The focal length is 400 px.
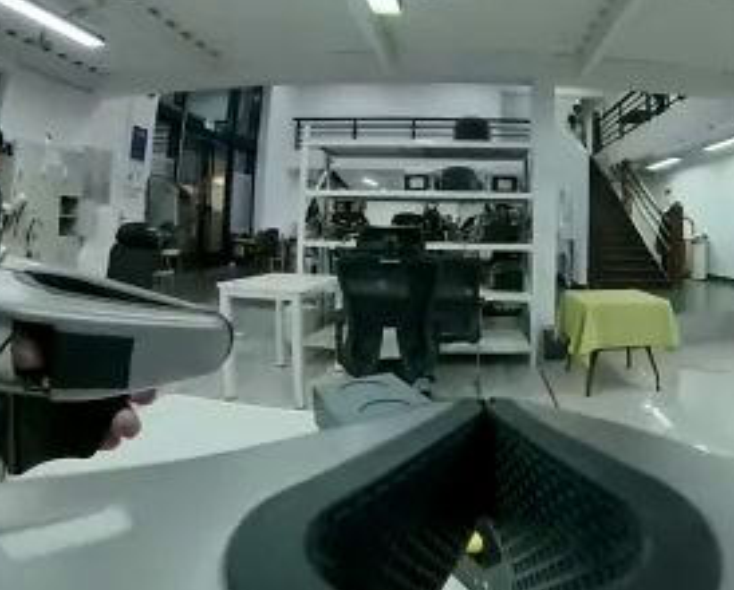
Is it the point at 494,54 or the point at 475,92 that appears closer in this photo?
the point at 494,54

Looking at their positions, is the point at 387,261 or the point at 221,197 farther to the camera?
the point at 221,197

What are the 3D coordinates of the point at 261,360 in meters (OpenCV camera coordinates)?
(-0.912, 0.568, 3.649)

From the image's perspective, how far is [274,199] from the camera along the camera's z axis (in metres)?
5.77

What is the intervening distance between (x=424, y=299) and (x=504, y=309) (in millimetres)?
2180

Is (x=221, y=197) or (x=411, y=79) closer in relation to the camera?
(x=411, y=79)

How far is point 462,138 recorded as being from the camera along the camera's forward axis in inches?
125.96

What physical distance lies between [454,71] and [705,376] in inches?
143.61

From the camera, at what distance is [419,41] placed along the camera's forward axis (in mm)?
3351

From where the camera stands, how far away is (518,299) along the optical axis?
3292mm

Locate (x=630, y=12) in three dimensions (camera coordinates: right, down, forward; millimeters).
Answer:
(1771, -1978, 1968)

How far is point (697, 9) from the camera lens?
187.8cm

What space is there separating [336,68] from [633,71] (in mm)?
3132

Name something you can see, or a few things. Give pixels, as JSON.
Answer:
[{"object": "yellow handle", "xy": [475, 543]}]

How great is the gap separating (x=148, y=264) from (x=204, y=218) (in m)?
3.17

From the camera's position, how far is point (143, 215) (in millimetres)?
5799

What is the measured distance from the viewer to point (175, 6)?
294.8cm

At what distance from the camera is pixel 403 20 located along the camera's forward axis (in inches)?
116.89
